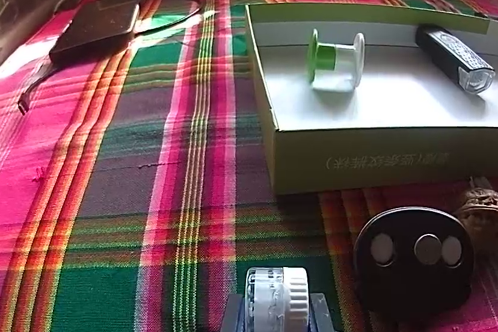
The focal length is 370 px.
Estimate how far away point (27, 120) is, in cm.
20.7
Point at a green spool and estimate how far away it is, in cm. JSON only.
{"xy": [328, 60], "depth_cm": 20.7}
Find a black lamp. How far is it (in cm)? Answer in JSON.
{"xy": [455, 59], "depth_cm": 21.5}
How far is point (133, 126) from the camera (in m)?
0.195
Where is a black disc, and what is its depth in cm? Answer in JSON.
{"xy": [415, 263], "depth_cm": 12.2}
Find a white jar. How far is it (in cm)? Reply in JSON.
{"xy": [276, 310], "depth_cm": 10.5}
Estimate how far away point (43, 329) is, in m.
0.121
